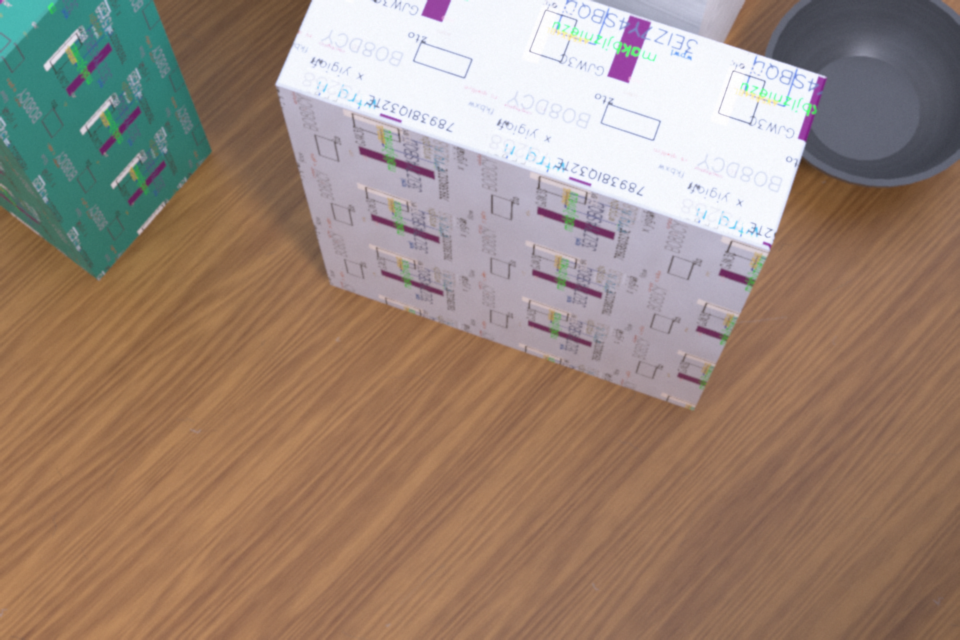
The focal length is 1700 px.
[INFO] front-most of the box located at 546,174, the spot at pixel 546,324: The box located at 546,174
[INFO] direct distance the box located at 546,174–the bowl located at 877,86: 27.3 cm
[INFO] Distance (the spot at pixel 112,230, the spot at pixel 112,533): 12.3 cm
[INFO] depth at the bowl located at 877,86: 73.7 cm
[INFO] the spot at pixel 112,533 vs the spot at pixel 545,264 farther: The spot at pixel 112,533
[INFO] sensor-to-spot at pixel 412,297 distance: 69.0 cm
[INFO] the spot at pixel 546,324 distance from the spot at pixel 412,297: 6.2 cm
